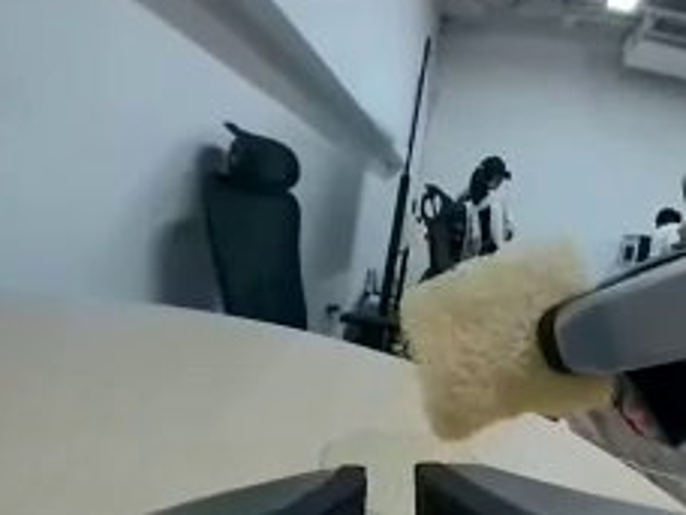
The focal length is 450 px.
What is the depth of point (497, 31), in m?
4.126
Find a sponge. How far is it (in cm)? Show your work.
Position in the image: (467, 320)
Opposite edges: (486, 258), (521, 414)
Span in pixels = √((521 − 486)² + (414 − 258)²) = 160 px
Real span ≈ 5.4 cm
Distance from the camera = focal length × real span / span in pixels = 450 × 5.4 / 160 = 15.2 cm
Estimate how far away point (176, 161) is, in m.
1.095
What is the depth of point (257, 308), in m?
1.196
